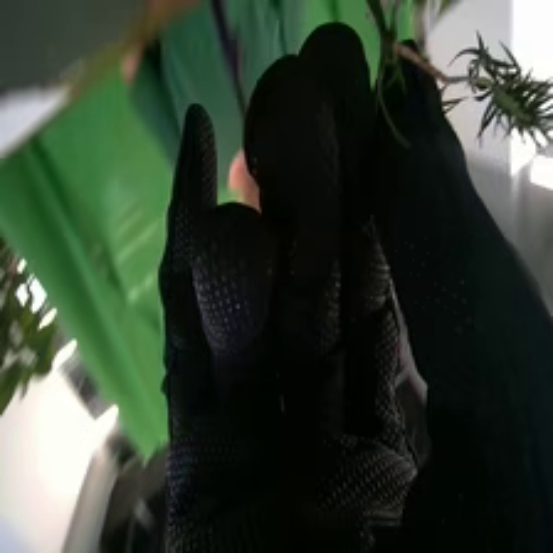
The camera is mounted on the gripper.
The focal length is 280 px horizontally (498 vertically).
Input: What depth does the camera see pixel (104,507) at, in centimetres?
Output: around 325.5 cm
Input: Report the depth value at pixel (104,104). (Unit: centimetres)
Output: around 119.7 cm
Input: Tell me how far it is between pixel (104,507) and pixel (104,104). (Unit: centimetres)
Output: around 312.2 cm
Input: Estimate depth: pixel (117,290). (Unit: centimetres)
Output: around 136.3 cm
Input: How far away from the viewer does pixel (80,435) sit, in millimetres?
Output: around 3085 mm
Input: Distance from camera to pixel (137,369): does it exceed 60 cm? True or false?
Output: true
